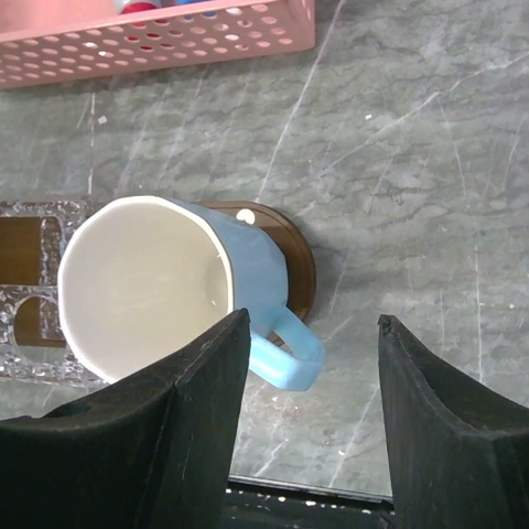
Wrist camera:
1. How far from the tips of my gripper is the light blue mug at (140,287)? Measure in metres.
0.125 m.
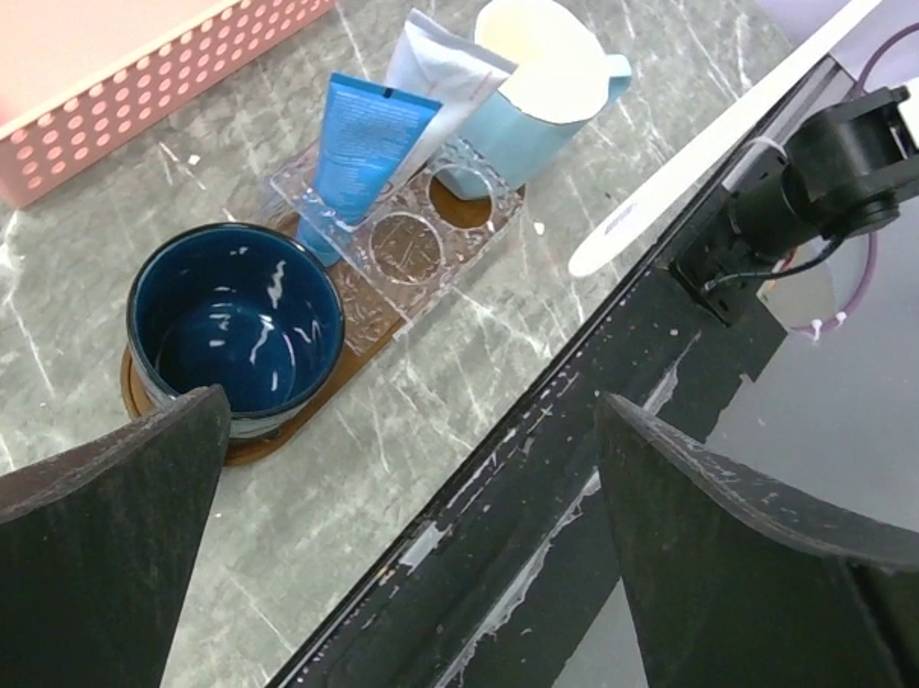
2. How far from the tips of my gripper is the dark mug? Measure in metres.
0.222 m.
